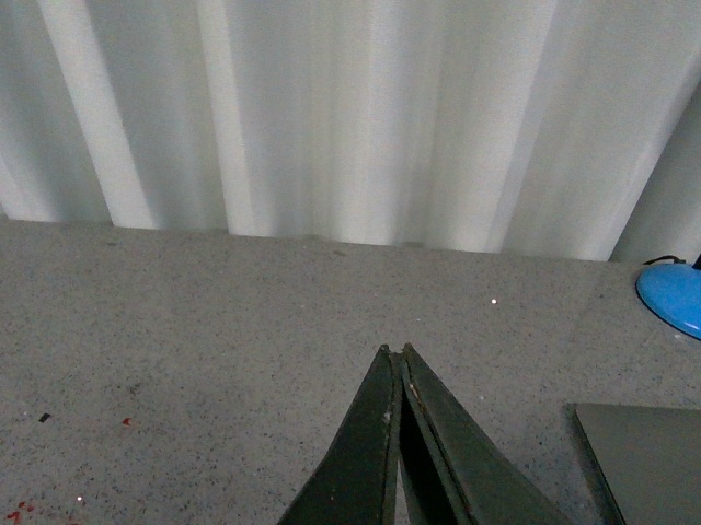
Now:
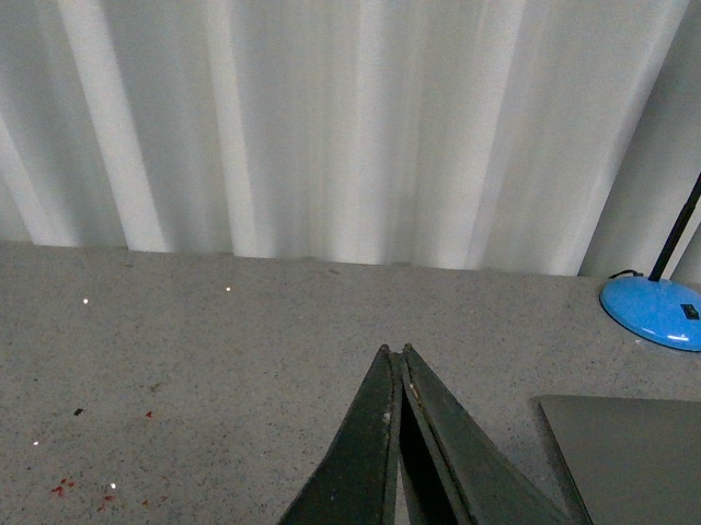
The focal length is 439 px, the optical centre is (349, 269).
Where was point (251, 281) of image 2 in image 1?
[247, 264]
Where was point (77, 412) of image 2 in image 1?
[43, 418]
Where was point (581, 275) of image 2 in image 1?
[613, 260]
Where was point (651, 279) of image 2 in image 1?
[695, 267]
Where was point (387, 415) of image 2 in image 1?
on the gripper
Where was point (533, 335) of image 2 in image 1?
[563, 329]
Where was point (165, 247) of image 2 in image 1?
[153, 224]
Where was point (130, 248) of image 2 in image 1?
[115, 224]
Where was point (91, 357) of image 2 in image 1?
[63, 350]
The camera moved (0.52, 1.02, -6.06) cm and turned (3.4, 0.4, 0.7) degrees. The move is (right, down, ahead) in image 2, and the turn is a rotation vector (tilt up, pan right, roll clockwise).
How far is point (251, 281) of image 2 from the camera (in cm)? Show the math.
In image 1: (247, 264)
Lens distortion: small
Without the rotation = (247, 264) rotated by (-3.4, -0.4, -0.7) degrees = (244, 291)
Shift in y = 291 - 281 = 10 px
Pixels from centre = 291 - 269 = 22 px
Depth = (focal length · move down - pixels from centre · move ahead) / shift = (439 · 1.02 - 22 · (-6.06)) / 10 = (447.78 - (-133.32)) / 10 = 581.1 / 10 = 58.1 cm
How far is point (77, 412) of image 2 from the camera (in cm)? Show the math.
In image 1: (43, 418)
Lens distortion: small
Without the rotation = (43, 418) rotated by (-3.4, -0.4, -0.7) degrees = (33, 452)
Shift in x = 33 - 77 = -44 px
Pixels from centre = 33 - 349 = -316 px
Depth = (focal length · move right - pixels from centre · move ahead) / shift = (439 · 0.52 - (-316) · (-6.06)) / (-44) = (228.28 - 1914.96) / (-44) = -1686.68 / (-44) = 38.3 cm
